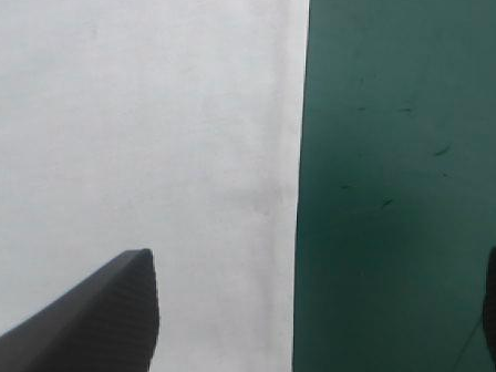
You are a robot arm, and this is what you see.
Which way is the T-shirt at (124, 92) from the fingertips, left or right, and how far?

Something like 8.3 cm left.

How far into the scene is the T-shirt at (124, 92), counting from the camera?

Maybe 24.0 cm.

